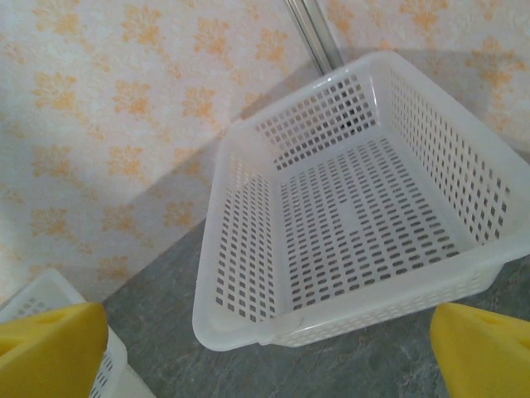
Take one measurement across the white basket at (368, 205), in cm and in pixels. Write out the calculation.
Physical span ≈ 26.5 cm
Edge pixels: (204, 240), (509, 147)
Span in the image = √((509 - 204)² + (240 - 147)²) = 319 px
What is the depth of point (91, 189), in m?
0.482
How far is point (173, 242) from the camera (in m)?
0.567
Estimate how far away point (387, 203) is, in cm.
37.2
